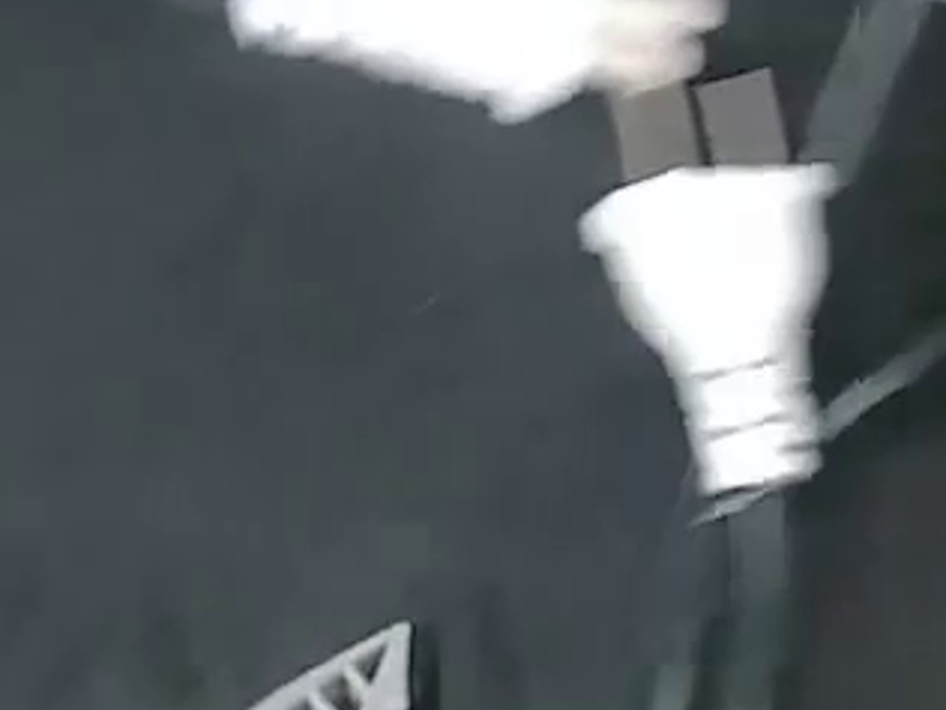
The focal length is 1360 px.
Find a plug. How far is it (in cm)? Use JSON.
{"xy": [719, 280], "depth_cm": 16.9}
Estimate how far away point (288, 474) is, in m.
0.200
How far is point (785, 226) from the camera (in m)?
0.172
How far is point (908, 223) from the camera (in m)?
0.178
